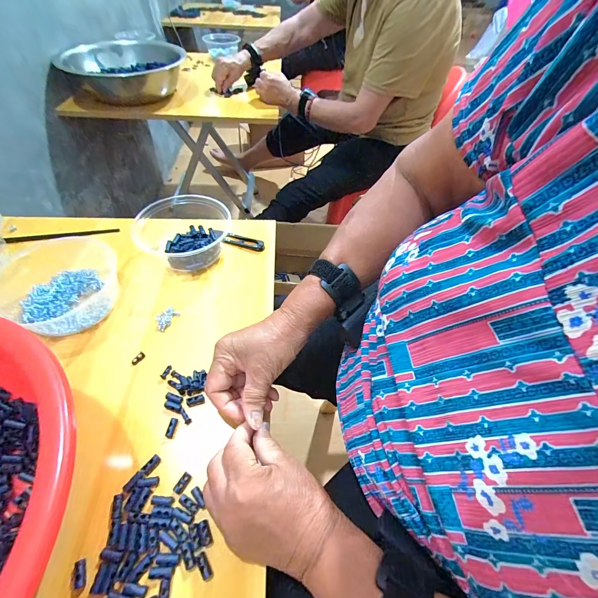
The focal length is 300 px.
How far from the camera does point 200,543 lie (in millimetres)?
257

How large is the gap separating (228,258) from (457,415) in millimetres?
377

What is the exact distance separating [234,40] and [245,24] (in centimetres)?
63.9

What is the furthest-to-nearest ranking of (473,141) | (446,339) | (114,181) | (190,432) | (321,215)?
(321,215), (114,181), (190,432), (473,141), (446,339)

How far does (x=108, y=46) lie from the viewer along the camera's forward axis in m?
0.803

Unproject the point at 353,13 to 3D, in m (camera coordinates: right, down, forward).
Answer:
(0.156, -0.821, 0.856)

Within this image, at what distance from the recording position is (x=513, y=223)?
6.24 inches

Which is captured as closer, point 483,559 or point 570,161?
point 570,161

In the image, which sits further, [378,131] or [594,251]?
[378,131]

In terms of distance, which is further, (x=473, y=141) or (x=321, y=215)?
(x=321, y=215)

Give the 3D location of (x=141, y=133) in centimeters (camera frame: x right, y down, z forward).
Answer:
(-64.9, -68.3, 123.1)

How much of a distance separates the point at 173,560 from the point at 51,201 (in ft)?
2.792

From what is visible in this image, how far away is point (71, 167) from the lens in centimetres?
84.4

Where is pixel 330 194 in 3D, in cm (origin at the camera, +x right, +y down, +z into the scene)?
(10.7, -35.0, 99.6)

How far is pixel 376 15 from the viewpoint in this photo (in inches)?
28.82

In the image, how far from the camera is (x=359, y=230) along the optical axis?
0.317 m

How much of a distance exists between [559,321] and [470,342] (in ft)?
0.156

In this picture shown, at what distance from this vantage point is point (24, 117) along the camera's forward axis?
66.1 centimetres

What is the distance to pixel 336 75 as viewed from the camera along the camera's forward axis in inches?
66.05

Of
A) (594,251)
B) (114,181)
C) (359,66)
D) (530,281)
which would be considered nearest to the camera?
(594,251)

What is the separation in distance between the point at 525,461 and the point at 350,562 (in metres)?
0.149

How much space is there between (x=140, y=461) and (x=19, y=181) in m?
0.710

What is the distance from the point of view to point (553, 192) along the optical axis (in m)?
0.143
